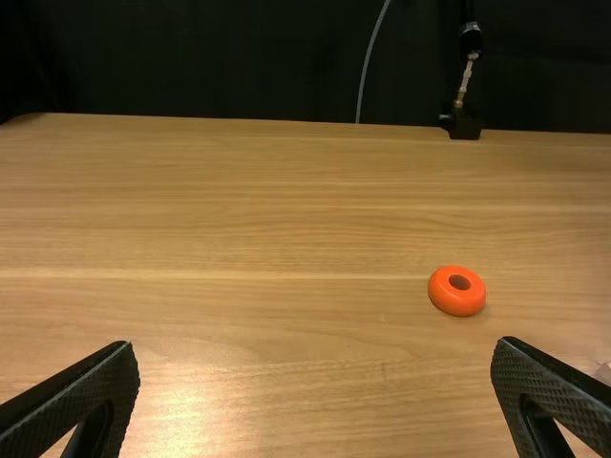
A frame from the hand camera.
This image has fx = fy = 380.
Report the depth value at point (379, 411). 22.1 centimeters
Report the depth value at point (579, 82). 68.3 centimeters
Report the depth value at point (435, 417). 22.1 centimeters
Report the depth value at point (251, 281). 30.3 centimeters
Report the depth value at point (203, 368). 23.8 centimeters
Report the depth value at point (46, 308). 26.8 centimeters
